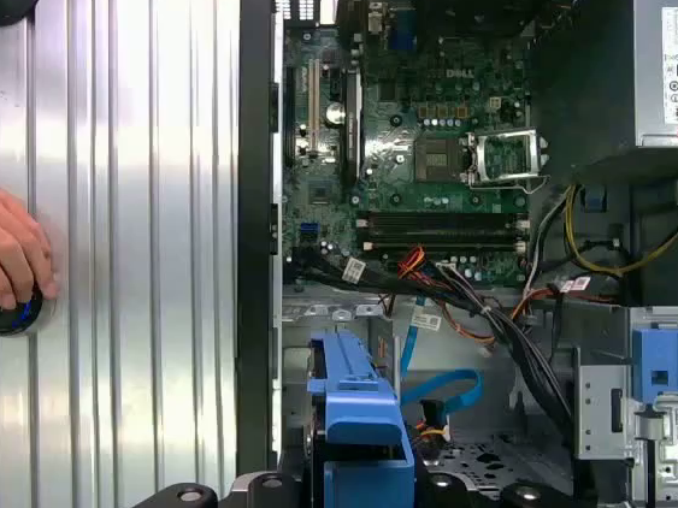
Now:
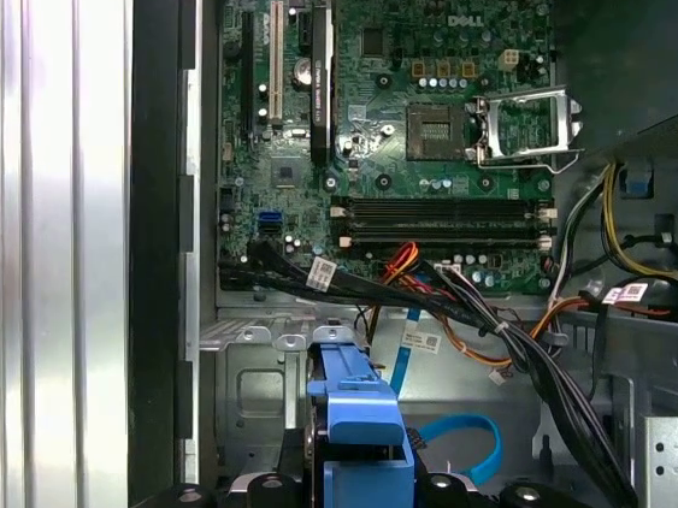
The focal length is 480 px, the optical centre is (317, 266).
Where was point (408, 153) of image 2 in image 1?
[415, 177]
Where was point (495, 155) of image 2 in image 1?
[482, 179]
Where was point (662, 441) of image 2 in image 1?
[590, 381]
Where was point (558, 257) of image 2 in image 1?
[531, 257]
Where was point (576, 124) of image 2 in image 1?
[544, 156]
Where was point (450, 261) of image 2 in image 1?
[448, 261]
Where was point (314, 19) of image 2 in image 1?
[347, 80]
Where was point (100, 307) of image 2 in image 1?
[172, 297]
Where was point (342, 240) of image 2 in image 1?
[365, 244]
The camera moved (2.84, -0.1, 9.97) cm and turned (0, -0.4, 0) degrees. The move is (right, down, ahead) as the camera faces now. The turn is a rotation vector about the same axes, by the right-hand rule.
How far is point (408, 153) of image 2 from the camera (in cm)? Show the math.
Match in image 1: (415, 177)
Lens distortion: small
Without the rotation = (415, 177) rotated by (0, 0.4, 0) degrees = (418, 177)
Disparity in y = 177 - 153 = 24 px
Pixels from centre = 177 - 266 = -89 px
Depth = (focal length * move down - pixels from centre * move ahead) / disparity = (480 * (-0.1) - (-89) * 9.97) / 24 = (-48 - (-887.33)) / 24 = 839.33 / 24 = 35.0 cm
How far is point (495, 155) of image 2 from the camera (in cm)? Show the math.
Match in image 1: (482, 179)
Lens distortion: small
Without the rotation = (482, 179) rotated by (0, 0.4, 0) degrees = (486, 179)
Disparity in y = 179 - 155 = 24 px
Pixels from centre = 179 - 266 = -87 px
Depth = (focal length * move down - pixels from centre * move ahead) / disparity = (480 * (-0.1) - (-87) * 9.97) / 24 = (-48 - (-867.39)) / 24 = 819.39 / 24 = 34.1 cm
